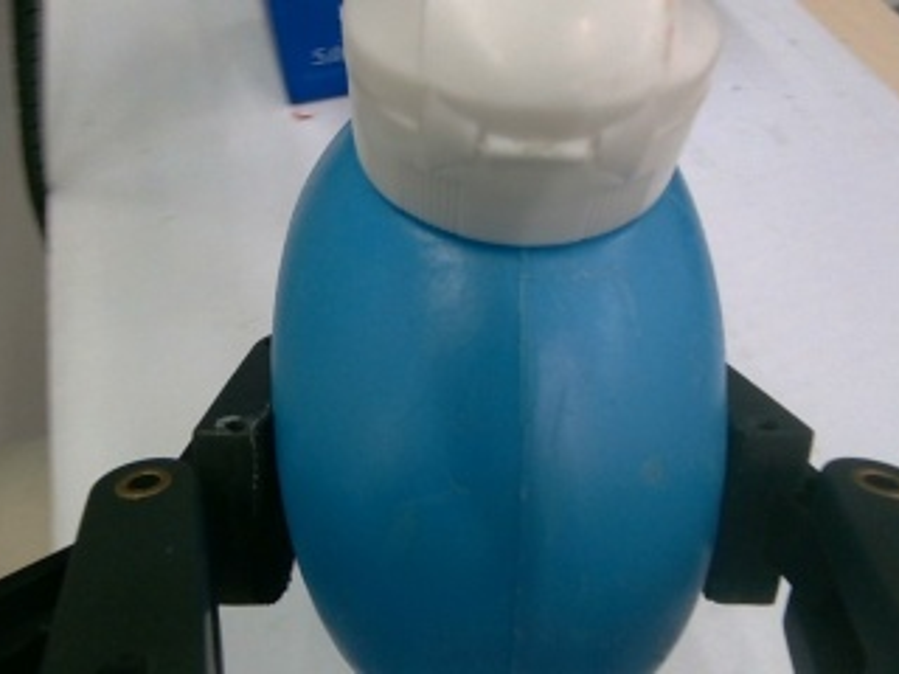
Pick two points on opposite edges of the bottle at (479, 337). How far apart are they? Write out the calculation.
Physical span ≈ 5.5 cm
Edges: (273, 337), (720, 337)
Span in the image = 720 − 273 = 447 px
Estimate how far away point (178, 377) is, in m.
0.277
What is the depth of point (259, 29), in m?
0.407
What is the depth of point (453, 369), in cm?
6.5
